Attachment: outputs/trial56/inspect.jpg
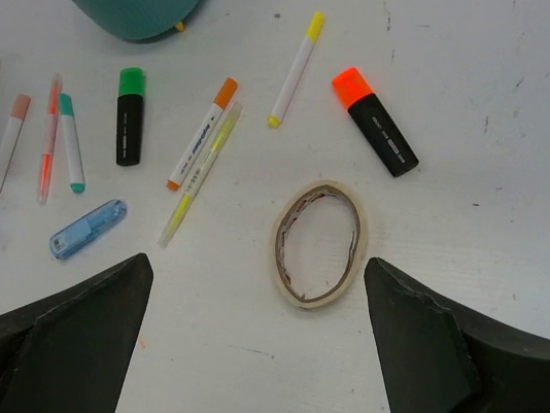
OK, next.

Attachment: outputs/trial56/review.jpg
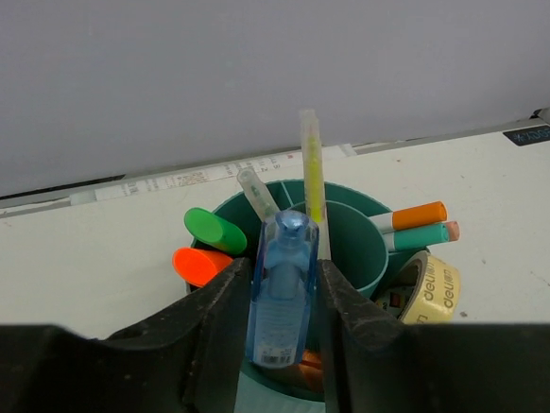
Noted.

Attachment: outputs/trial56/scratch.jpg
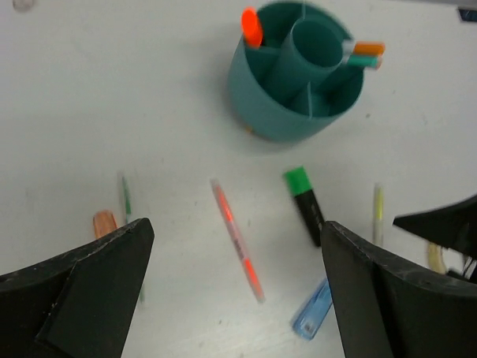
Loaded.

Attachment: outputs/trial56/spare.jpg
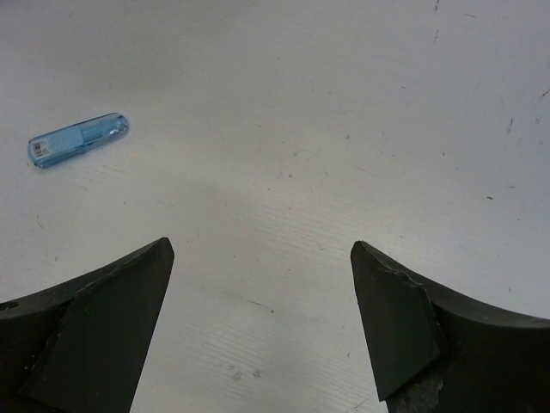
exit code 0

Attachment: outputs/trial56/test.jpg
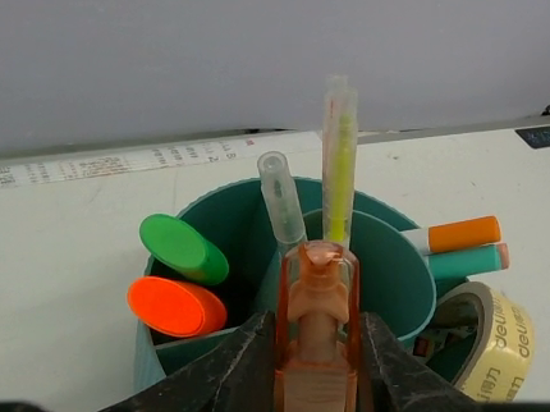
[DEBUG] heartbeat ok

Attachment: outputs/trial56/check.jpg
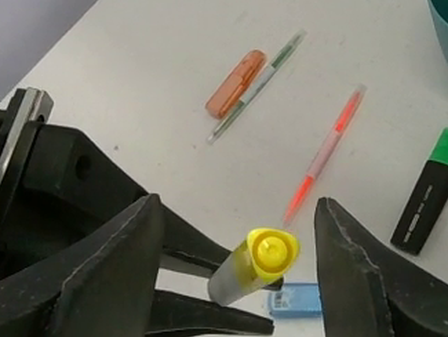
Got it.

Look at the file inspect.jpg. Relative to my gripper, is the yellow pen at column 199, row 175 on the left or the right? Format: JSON {"value": "left"}
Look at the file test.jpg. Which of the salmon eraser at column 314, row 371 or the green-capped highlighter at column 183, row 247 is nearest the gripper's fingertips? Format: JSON {"value": "salmon eraser"}
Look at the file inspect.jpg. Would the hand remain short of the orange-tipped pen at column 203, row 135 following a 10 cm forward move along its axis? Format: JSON {"value": true}
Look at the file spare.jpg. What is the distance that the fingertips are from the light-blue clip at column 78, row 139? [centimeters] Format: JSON {"value_cm": 22.4}
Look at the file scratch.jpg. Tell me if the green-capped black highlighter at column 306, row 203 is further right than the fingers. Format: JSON {"value": true}
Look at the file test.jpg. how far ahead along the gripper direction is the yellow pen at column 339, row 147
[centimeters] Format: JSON {"value_cm": 5.8}
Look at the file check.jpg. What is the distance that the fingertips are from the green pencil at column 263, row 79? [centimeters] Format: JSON {"value_cm": 41.9}
